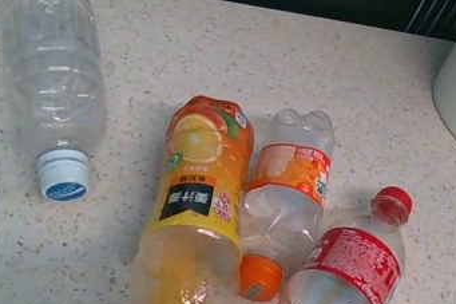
### If the orange-juice bottle at column 189, row 253 were packed so it is in the same image column as the blue-white cap at column 64, row 166, would that mean pushing it right?
no

### A snug case is made for the orange-juice bottle at column 189, row 253 and another for the blue-white cap at column 64, row 166. Which case should the gripper reach for to store the orange-juice bottle at column 189, row 253, the bigger box or the smaller box?
the bigger box

### Would the claim that the blue-white cap at column 64, row 166 is smaller than the orange-juice bottle at column 189, row 253 be incorrect for the real objects?
no

### After a horizontal flip of the image, would the orange-juice bottle at column 189, row 253 sit on the left side of the blue-white cap at column 64, row 166?
yes

